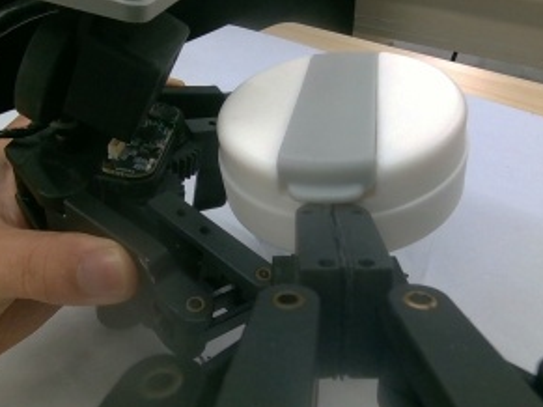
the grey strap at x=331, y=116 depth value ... 0.105 m
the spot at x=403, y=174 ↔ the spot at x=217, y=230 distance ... 0.061 m
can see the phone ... no
